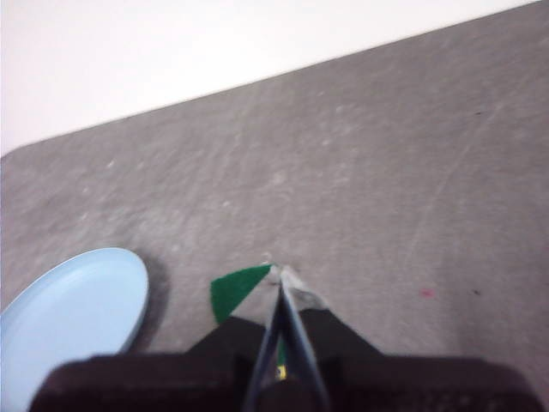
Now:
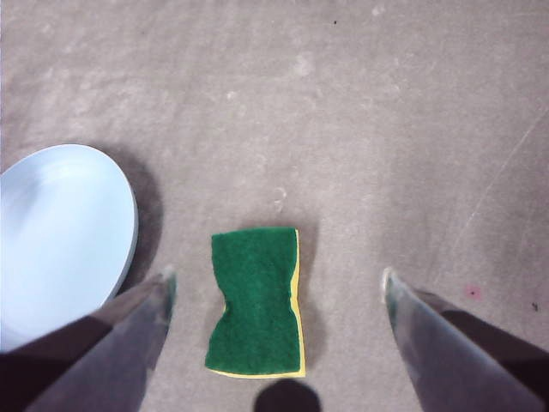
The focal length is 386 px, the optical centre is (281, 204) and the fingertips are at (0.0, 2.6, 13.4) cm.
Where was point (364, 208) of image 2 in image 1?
[332, 253]
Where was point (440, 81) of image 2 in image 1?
[375, 170]
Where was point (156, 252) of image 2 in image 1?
[163, 319]
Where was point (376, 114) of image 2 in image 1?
[333, 195]
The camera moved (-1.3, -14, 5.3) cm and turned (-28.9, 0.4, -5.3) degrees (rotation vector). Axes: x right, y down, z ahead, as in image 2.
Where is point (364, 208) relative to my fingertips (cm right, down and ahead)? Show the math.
Match in image 1: (332, 253)
Lens distortion: small
Without the rotation = (332, 253) rotated by (28.9, -0.4, 5.3) degrees = (337, 56)
Disparity in y = 56 - 208 = -152 px
Pixels from centre = 56 - 204 = -148 px
Depth = (focal length * move down - pixels from centre * move ahead) / disparity = (386 * (-14) - (-148) * 5.3) / (-152) = (-5404 - (-784.4)) / (-152) = -4619.6 / (-152) = 30.4 cm
Right of the camera = (x - centre x) * depth / focal length = (364 - 281) * 30.4 / 386 = 6.5 cm
Down from the camera = (y - centre y) * depth / focal length = (208 - 204) * 30.4 / 386 = 0.3 cm
Offset = (right, down, depth) - fingertips = (6.5, 0.3, 30.4) - (0.0, 2.6, 13.4) = (6.5, -2.3, 17.0) cm
Between the fingers? no
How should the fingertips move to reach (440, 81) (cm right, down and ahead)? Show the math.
Match in image 1: (375, 170)
Lens distortion: small
Without the rotation = (375, 170) rotated by (28.9, -0.4, 5.3) degrees = (403, -43)
Disparity in y = -43 - 81 = -124 px
Pixels from centre = -43 - 204 = -247 px
Depth = (focal length * move down - pixels from centre * move ahead) / disparity = (386 * (-14) - (-247) * 5.3) / (-124) = (-5404 - (-1309.1)) / (-124) = -4094.9 / (-124) = 33.0 cm
Right of the camera = (x - centre x) * depth / focal length = (440 - 281) * 33.0 / 386 = 13.6 cm
Down from the camera = (y - centre y) * depth / focal length = (81 - 204) * 33.0 / 386 = -10.5 cm
Offset = (right, down, depth) - fingertips = (13.6, -10.5, 33.0) - (0.0, 2.6, 13.4) = (13.6, -13.1, 19.6) cm
Between the fingers? no
